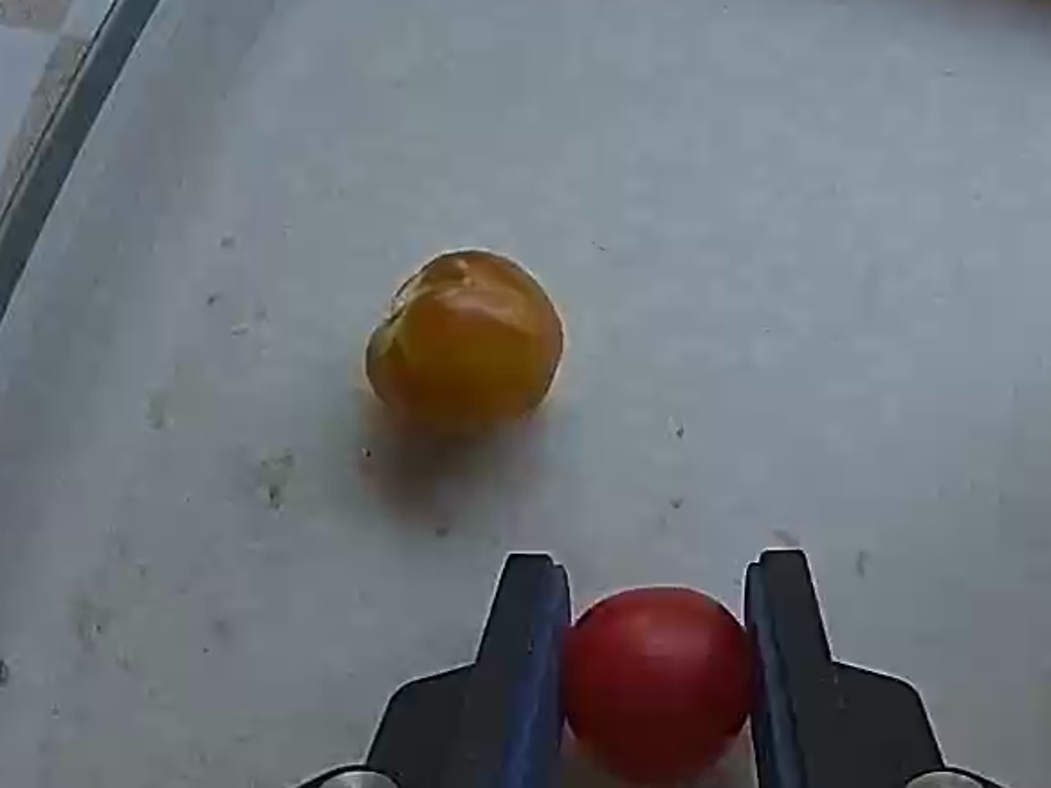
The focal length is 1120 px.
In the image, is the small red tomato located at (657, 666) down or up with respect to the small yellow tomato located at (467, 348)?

down

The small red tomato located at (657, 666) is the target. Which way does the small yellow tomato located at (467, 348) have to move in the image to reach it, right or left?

right

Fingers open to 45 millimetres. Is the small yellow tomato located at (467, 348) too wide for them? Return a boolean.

false

